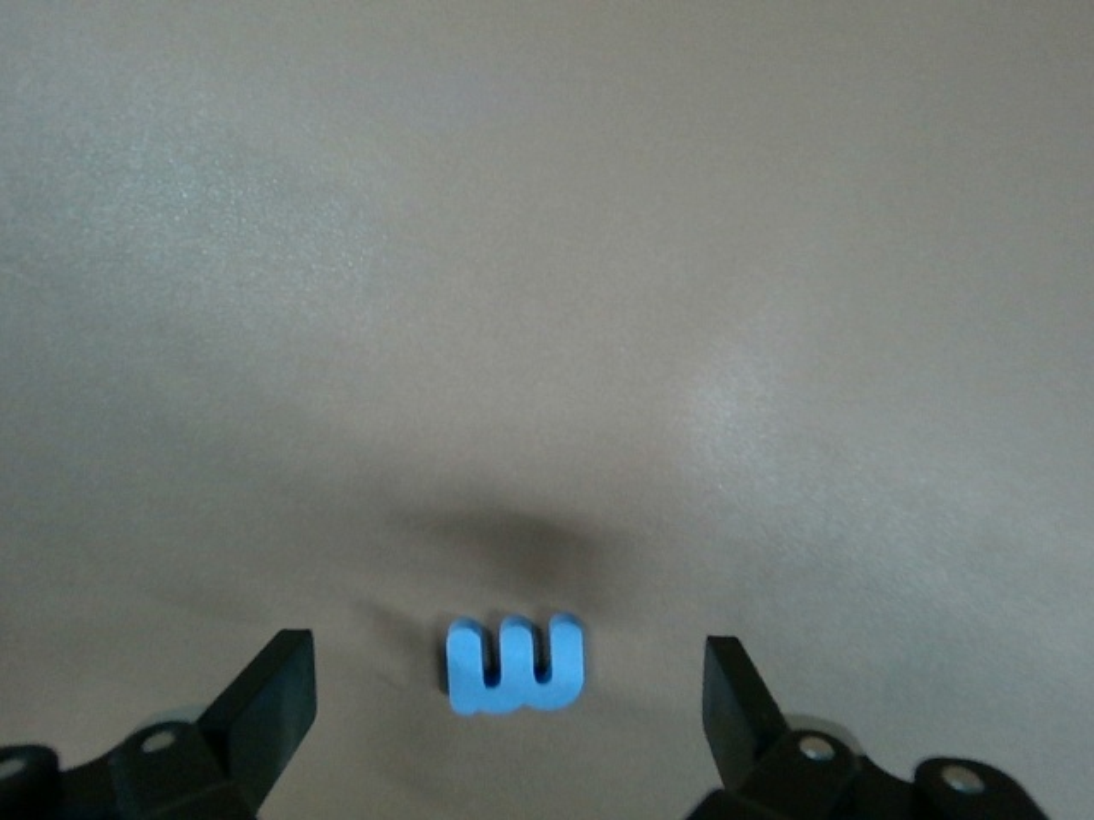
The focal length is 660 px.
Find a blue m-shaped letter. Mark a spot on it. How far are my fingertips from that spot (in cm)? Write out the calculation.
Where the fingertips would meet: at (510, 667), depth ≈ 16.4 cm
Blue m-shaped letter: at (552, 687), depth ≈ 17.8 cm
Ahead = object depth - fingertip depth = 17.8 - 16.4 = 1.4 cm
Right of the fingertips ≈ 1.0 cm
Down from the fingertips ≈ 1.1 cm
Distance = √(ahead² + right² + down²) = √(1.4² + 1.0² + 1.1²) = 2.0 cm
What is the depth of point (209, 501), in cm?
17.6
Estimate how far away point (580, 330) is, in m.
0.181
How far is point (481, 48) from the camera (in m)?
0.175
